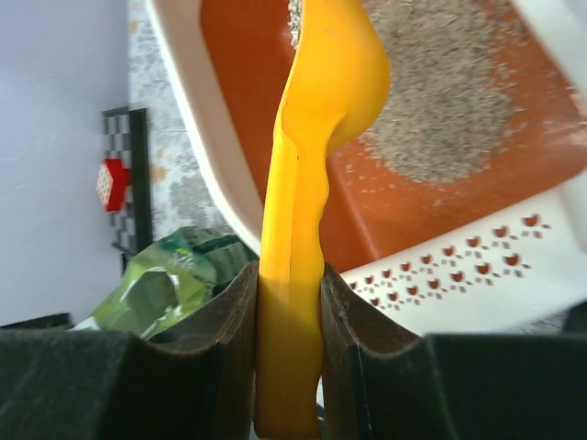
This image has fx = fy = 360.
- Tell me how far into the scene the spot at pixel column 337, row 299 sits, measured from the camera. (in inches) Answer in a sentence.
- Measured from the camera, the spot at pixel column 337, row 299 is 4.0 in away.
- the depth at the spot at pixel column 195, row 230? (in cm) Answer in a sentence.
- The z-distance from the camera to the spot at pixel column 195, row 230 is 49.3 cm.
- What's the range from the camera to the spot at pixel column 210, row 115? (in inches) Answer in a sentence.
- The camera is separated from the spot at pixel column 210, row 115 by 12.3 in.
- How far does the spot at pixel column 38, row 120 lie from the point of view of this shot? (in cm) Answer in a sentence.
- From the viewpoint of this photo, the spot at pixel column 38, row 120 is 72.6 cm away.
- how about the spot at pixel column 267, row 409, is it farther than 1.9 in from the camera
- Yes
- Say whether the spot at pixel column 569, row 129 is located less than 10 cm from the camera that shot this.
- No
